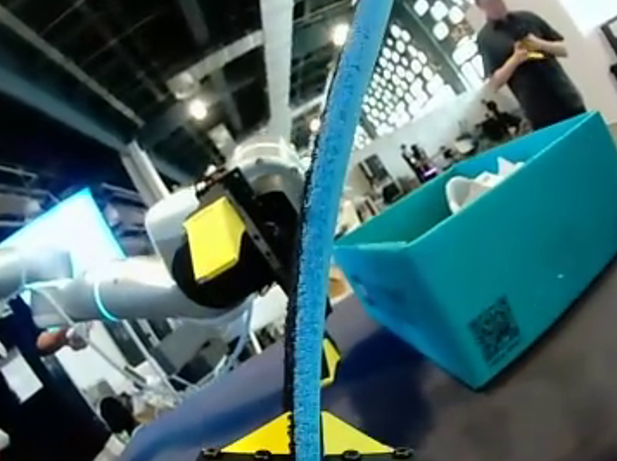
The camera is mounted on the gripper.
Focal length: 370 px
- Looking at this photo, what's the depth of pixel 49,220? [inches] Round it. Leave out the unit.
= 64
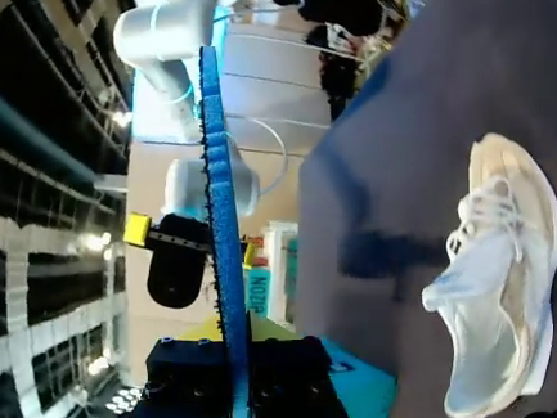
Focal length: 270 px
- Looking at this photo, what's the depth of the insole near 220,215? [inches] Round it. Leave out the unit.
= 3
